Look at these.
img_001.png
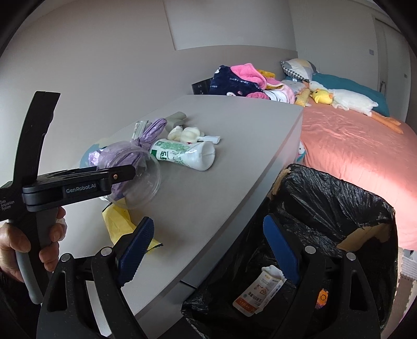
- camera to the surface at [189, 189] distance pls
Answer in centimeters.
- Approximately 21.9 cm.
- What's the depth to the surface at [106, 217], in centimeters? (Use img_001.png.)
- It's roughly 16.8 cm from the lens.
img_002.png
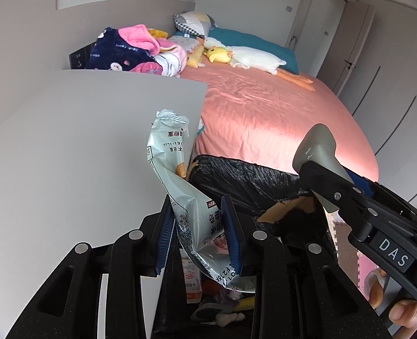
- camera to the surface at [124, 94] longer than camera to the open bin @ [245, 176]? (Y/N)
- N.
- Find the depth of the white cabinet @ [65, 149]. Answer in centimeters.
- 22.4 cm from the camera.
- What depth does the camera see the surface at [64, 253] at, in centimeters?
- Roughly 14.3 cm.
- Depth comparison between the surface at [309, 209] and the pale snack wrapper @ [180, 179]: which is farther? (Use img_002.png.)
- It would be the surface at [309, 209].
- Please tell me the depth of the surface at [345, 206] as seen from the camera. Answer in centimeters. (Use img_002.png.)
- The camera is 8.6 cm from the surface at [345, 206].
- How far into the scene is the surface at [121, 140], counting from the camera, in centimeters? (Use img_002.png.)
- Roughly 26.0 cm from the viewpoint.
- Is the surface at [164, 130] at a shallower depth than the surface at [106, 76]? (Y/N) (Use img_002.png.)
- Y.
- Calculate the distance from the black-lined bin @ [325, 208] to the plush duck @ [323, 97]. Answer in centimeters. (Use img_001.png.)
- It's about 124.6 cm.
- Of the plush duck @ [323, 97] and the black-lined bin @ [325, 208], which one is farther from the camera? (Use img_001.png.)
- The more distant is the plush duck.
